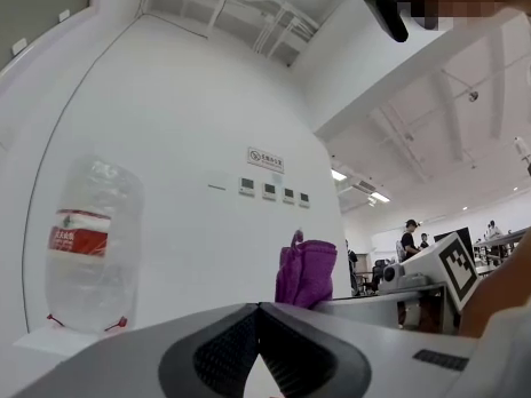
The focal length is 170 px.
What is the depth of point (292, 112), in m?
1.38
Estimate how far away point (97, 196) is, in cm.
33.4
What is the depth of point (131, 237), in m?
0.39
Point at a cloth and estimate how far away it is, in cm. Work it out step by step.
Location: (306, 272)
Edge pixels: (279, 265), (331, 274)
Apparent span = sqrt((331 - 279)^2 + (274 - 265)^2) = 53 px
Actual span ≈ 4.5 cm
Distance = focal length * actual span / apparent span = 170 * 4.5 / 53 = 14.4 cm
